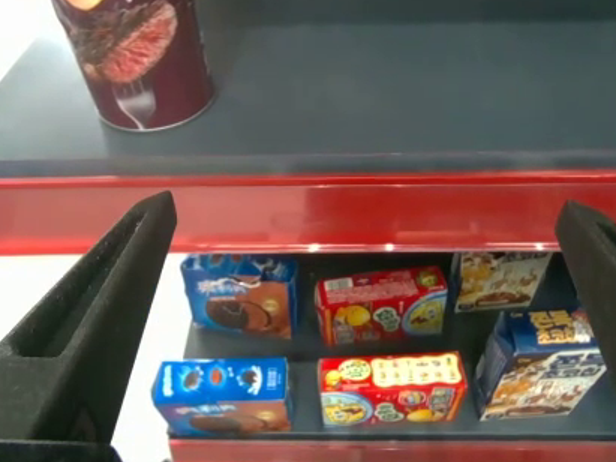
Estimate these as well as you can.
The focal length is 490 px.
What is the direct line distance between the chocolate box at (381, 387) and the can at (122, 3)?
About 383 mm.
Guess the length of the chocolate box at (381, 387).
About 140 mm.
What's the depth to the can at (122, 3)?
About 206 mm.
